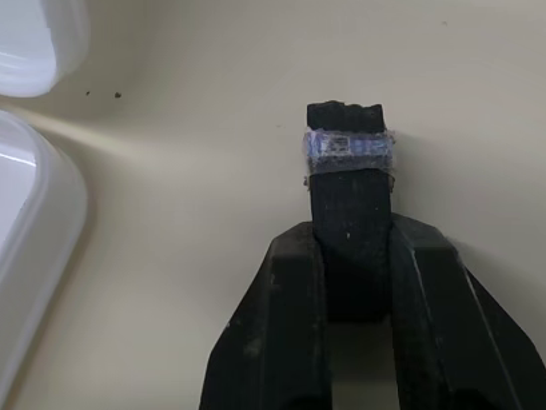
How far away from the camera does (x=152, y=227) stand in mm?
111

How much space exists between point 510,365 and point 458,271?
1.4cm

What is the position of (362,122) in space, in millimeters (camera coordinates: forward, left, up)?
(95, -17, 15)

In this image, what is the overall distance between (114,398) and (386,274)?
0.056 meters

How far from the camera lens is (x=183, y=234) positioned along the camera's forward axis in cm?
11.1

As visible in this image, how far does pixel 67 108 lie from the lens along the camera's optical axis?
12.0 cm

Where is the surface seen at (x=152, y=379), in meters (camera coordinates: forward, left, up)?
(0.102, 0.023, -0.033)

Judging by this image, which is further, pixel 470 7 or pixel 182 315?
pixel 470 7

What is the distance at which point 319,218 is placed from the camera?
9.0 centimetres

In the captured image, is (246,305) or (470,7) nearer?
(246,305)

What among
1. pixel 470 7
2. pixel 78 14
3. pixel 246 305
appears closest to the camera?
pixel 246 305

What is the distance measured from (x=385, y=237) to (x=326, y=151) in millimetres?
18

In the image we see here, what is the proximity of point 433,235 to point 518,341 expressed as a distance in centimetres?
2.2

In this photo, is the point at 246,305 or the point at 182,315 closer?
the point at 246,305

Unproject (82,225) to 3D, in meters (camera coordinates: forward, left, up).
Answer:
(0.110, 0.039, -0.004)

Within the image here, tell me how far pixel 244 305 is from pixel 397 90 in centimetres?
6.8

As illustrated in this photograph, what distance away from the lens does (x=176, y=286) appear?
10.7 cm

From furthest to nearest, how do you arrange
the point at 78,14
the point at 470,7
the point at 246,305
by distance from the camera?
1. the point at 470,7
2. the point at 78,14
3. the point at 246,305

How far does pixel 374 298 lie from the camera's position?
88mm

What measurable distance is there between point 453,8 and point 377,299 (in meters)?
0.081

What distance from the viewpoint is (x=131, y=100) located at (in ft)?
0.393

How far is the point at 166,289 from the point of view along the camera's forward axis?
0.107 meters

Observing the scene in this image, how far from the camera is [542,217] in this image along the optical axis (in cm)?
10.5
